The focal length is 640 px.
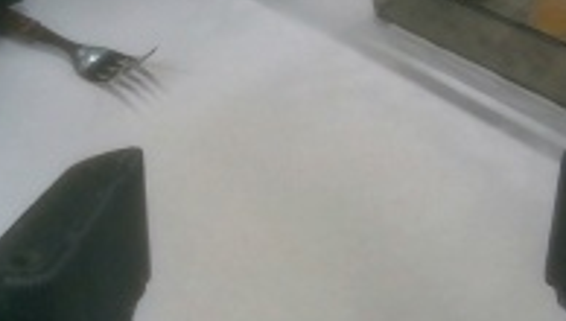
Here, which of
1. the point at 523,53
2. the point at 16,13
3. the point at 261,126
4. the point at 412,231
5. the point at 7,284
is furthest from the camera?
the point at 16,13

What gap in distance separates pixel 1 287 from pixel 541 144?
21.9 cm

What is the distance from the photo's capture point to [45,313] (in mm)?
66

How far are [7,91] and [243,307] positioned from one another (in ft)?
0.64

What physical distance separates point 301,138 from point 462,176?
0.225ft

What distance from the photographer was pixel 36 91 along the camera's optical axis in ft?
1.08

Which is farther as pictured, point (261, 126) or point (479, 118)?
point (261, 126)

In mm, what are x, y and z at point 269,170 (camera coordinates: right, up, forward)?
(-5, -4, 260)

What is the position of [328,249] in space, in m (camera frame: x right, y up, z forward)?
(0.016, -0.032, 0.228)

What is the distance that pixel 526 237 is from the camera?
21.5 centimetres

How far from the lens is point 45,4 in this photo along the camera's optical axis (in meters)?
0.39

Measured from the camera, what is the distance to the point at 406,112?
0.27 meters

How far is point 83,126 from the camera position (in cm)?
30.2

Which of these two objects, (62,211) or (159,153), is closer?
(62,211)

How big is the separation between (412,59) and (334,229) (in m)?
0.10

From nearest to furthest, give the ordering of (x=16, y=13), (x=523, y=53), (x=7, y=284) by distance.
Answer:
(x=7, y=284)
(x=523, y=53)
(x=16, y=13)

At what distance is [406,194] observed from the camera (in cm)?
23.8

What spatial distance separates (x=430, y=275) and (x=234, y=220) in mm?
77

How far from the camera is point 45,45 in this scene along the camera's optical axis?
0.36 meters

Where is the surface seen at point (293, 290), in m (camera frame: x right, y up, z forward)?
(0.004, -0.044, 0.219)

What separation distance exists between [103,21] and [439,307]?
25.6 centimetres

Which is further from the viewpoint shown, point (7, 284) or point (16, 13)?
point (16, 13)

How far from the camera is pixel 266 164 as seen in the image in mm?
262
